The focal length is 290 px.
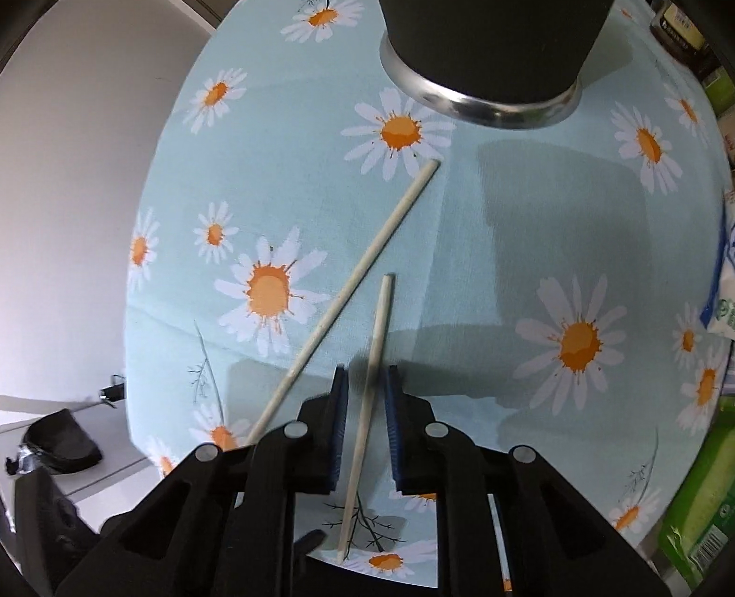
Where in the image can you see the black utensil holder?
(488,55)

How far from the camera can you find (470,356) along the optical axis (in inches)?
4.72

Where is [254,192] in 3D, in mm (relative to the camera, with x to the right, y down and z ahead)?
(-62, -59, 144)

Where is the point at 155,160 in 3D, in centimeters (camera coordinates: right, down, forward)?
(-17.2, -11.4, 16.8)

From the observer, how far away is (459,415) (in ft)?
0.397

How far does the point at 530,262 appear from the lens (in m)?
0.112

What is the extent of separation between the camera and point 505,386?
0.380ft

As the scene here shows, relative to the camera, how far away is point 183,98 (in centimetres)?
16.2

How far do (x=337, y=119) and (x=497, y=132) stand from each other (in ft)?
0.269

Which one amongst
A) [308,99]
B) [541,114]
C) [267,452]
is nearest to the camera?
[267,452]

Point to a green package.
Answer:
(700, 500)

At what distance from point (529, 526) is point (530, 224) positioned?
0.378ft

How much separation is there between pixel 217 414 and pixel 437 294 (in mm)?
150

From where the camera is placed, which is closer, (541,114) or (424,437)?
(424,437)

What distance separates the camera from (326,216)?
0.134 m

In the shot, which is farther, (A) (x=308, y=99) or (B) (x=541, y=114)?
(A) (x=308, y=99)

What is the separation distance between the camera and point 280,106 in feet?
0.458

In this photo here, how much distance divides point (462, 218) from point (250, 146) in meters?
0.126

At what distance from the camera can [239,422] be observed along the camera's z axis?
0.493 ft
